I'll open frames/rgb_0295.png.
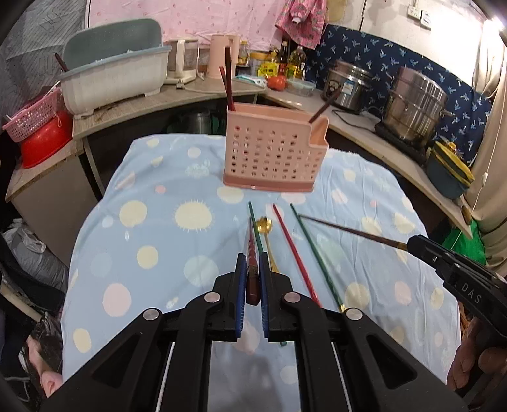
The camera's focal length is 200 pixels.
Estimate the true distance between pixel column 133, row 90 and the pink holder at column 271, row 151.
Best guess: 553 mm.

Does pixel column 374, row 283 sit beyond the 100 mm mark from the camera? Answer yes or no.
Yes.

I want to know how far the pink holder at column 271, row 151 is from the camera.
It's 331 mm away.

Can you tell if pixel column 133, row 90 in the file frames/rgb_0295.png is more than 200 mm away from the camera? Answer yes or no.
Yes.

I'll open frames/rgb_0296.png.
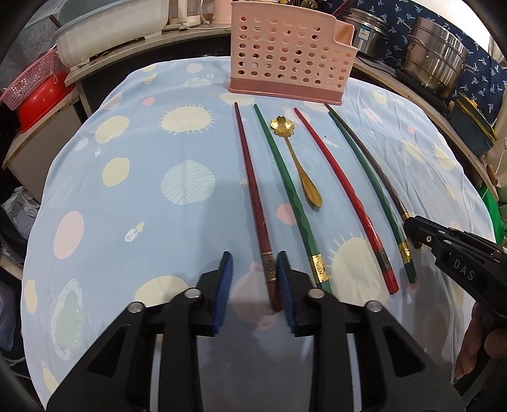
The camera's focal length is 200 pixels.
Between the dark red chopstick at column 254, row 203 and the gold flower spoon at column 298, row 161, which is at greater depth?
The gold flower spoon is deeper.

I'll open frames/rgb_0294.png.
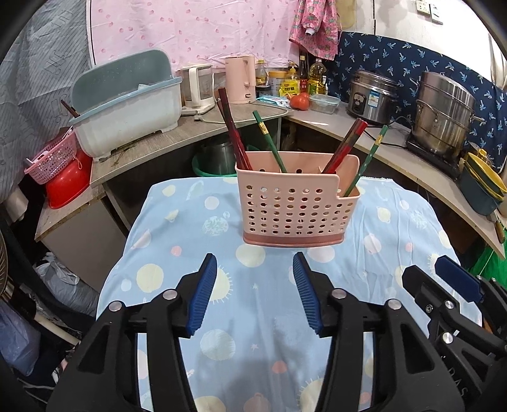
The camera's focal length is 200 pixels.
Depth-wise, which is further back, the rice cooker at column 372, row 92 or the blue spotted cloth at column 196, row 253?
The rice cooker, by depth.

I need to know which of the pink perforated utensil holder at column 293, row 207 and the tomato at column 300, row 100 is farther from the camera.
The tomato sits farther back.

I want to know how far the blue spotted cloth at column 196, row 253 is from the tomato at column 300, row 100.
My estimate is 838 mm.

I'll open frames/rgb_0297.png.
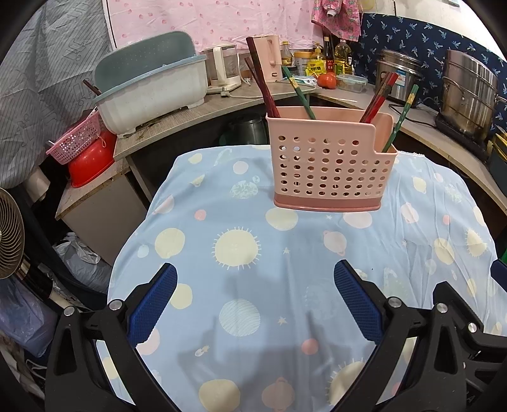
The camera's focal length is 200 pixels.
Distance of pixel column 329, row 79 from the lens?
Maybe 727 mm.

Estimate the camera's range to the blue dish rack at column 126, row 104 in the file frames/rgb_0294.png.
Around 434 mm.

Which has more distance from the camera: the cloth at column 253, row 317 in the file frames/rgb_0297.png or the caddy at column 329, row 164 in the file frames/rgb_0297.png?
The farther one is the caddy.

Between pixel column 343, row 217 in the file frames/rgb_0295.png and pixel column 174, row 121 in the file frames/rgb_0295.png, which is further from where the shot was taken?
Pixel column 174, row 121 in the file frames/rgb_0295.png is the more distant one.

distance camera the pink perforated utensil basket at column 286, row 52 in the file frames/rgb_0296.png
Depth: 201 mm.

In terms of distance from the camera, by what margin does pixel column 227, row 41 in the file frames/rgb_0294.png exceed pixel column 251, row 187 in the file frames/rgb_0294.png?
by 452 mm

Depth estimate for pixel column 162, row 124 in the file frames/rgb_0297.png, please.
Somewhere near 525 mm.

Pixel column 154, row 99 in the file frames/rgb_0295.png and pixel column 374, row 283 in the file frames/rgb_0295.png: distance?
777 mm or so.

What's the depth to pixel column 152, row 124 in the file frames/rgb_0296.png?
198 mm or so.

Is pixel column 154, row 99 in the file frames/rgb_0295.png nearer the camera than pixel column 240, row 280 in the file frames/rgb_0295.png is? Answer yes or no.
No.

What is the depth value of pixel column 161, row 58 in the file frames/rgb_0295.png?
I'd estimate 483 mm.

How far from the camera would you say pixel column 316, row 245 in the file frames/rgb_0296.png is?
135 mm, roughly.

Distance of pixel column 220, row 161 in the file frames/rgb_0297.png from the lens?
Approximately 401 mm.

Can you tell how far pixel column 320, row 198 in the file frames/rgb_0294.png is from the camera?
It's roughly 262 mm from the lens.

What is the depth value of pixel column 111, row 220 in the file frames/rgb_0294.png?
Its depth is about 551 mm.

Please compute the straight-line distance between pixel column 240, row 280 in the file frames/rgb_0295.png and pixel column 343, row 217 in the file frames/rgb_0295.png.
About 324 mm.

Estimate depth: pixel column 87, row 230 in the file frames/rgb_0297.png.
It's roughly 530 mm from the lens.

